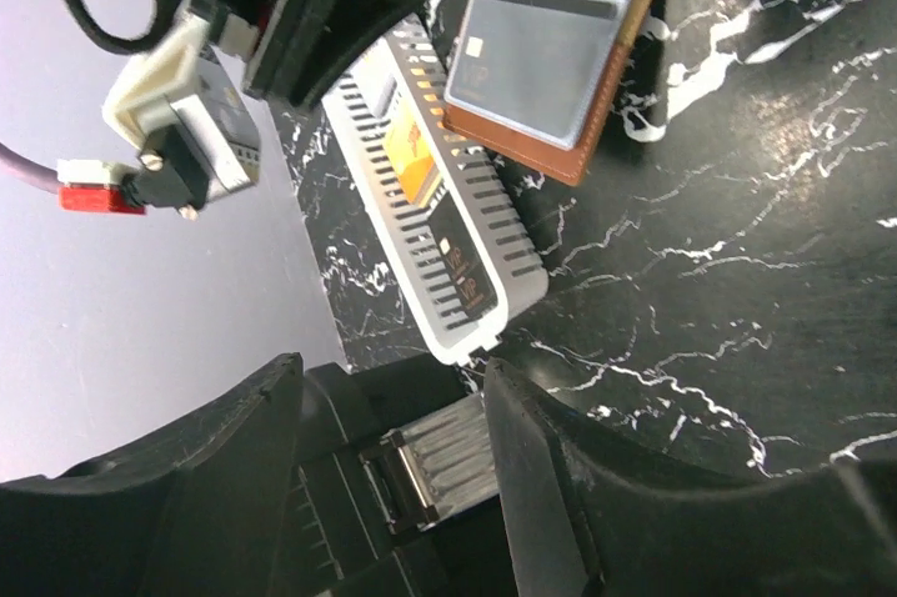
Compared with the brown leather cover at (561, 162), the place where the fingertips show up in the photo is lower.
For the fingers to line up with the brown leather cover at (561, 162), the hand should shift 7.5 cm right.
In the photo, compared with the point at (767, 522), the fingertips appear higher.
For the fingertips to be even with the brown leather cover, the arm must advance 11.8 cm.
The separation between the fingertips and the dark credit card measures 21.9 cm.
